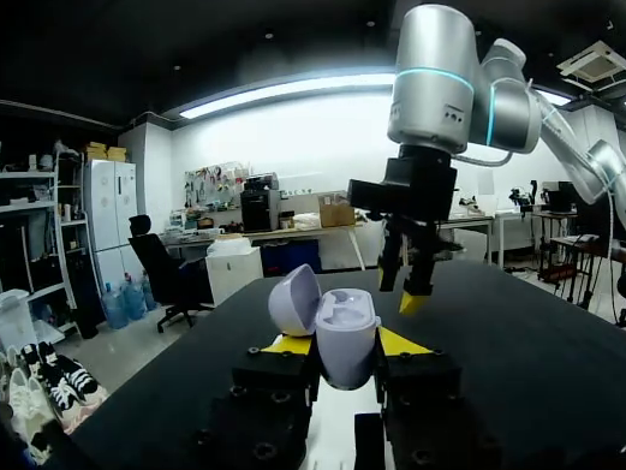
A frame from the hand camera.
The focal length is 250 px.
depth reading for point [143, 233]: 176 cm.
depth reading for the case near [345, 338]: 11 cm.
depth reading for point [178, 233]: 305 cm.
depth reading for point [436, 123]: 21 cm.
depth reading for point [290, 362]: 10 cm.
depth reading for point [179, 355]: 33 cm.
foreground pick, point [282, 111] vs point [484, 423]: Point [484, 423].
